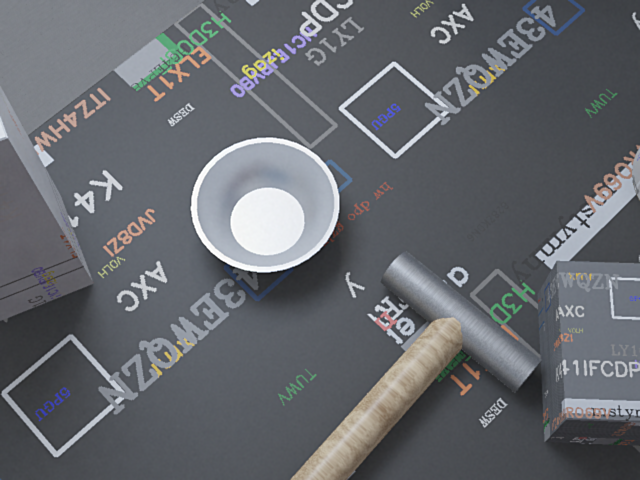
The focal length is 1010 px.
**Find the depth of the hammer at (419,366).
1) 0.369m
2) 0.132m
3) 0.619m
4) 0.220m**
3)

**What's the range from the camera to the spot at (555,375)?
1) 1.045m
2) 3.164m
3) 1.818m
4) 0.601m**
4)

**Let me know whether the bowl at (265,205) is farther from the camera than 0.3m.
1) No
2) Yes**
2)

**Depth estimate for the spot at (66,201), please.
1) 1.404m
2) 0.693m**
2)

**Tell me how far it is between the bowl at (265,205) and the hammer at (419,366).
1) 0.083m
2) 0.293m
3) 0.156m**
3)

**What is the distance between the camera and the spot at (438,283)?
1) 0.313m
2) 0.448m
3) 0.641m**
3)

